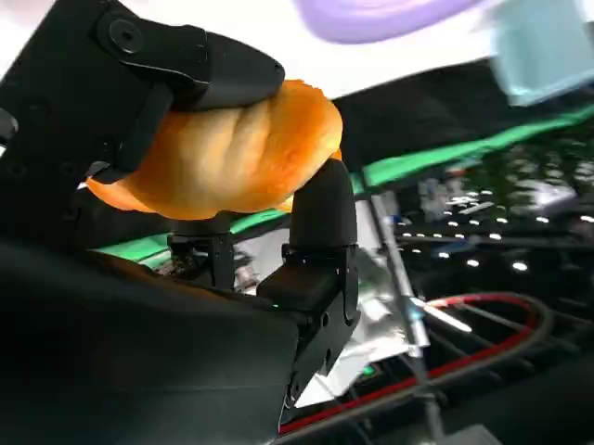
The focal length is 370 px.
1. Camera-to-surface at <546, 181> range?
approx. 365 cm
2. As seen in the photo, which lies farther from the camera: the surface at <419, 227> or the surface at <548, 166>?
the surface at <419, 227>
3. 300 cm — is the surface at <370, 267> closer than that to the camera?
yes
